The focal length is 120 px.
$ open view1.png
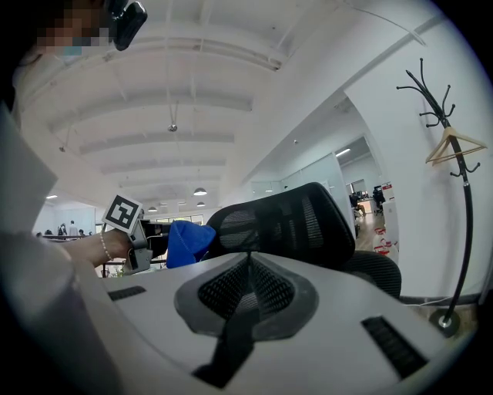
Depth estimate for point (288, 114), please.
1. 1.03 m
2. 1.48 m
2
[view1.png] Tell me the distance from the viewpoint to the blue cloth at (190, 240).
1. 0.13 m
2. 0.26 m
2
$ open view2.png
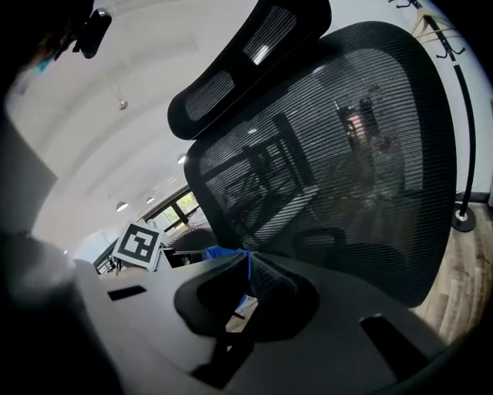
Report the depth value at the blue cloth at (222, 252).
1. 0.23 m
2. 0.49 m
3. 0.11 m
1
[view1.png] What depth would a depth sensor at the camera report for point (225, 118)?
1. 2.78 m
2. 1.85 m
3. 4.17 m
1
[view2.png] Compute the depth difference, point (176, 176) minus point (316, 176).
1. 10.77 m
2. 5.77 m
2
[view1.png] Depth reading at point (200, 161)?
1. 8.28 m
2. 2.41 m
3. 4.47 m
3
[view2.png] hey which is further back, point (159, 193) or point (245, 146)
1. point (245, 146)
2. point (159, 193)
2
